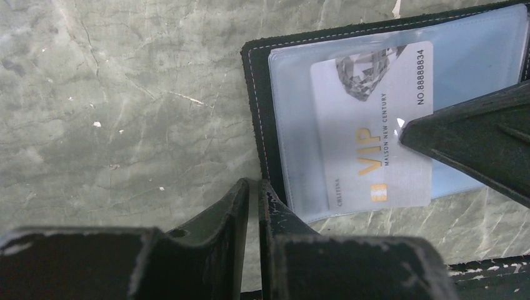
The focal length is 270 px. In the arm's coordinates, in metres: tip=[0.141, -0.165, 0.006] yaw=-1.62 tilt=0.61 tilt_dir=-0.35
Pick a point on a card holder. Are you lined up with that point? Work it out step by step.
Card holder: at (468, 77)
Spot straight below the gripper: (252, 180)
Error right in the picture ~ 0.113 m
Error up in the picture ~ 0.058 m
Picture right, in the arm's axes = (cos(yaw), sin(yaw)) = (cos(-1.62), sin(-1.62)) = (-0.049, -0.999)
Picture up, in the arm's axes = (-sin(yaw), cos(yaw)) = (0.999, -0.049)
Move = error right * picture right + error up * picture up = 0.113 * (-0.049, -0.999) + 0.058 * (0.999, -0.049) = (0.052, -0.116) m
Target = tip + move = (0.141, -0.165) + (0.052, -0.116) = (0.193, -0.281) m
Length of the move = sqrt(0.052**2 + (-0.116)**2) = 0.127 m
Lined up (within 0.02 m)? 0.127 >= 0.02, so no
